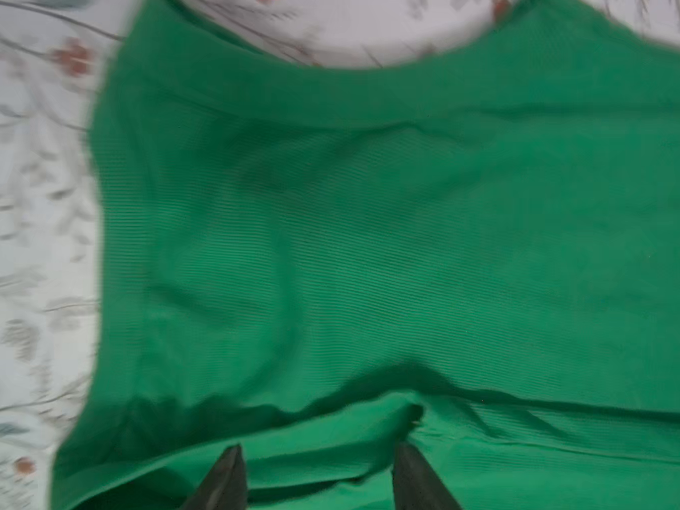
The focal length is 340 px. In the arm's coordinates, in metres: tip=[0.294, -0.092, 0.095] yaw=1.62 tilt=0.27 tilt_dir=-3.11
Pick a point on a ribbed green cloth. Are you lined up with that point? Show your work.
Ribbed green cloth: at (497, 252)
Spot straight below the gripper: (320, 338)
Gap right in the image ≈ 0.091 m
Gap up in the image ≈ 0.044 m
Image right, in the arm's axes = (cos(yaw), sin(yaw)) = (cos(1.62), sin(1.62)) = (-0.049, 0.999)
Image up, in the arm's axes = (-sin(yaw), cos(yaw)) = (-0.999, -0.049)
Move = gap right * image right + gap up * image up = 0.091 * (-0.049, 0.999) + 0.044 * (-0.999, -0.049) = (-0.048, 0.089) m
Target = tip + move = (0.294, -0.092) + (-0.048, 0.089) = (0.246, -0.003) m
Distance to move = sqrt((-0.048)^2 + 0.089^2) = 0.101 m
Lined up (within 0.02 m)? 0.101 >= 0.02, so no
